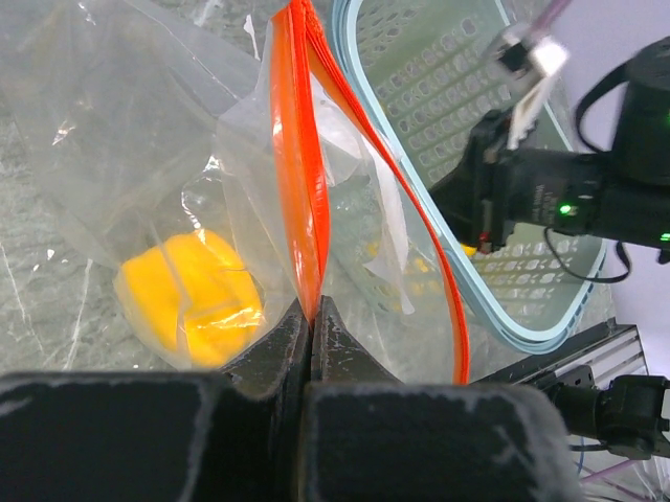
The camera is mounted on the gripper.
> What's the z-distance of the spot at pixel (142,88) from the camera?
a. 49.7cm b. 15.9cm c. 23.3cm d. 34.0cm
d
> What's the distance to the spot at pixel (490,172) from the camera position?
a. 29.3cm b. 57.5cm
a
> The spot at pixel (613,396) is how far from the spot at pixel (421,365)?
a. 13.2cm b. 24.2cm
b
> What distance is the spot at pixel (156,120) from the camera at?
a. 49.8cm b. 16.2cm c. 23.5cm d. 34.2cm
d
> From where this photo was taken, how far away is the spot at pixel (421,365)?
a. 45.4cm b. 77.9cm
a
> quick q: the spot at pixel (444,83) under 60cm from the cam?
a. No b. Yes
b
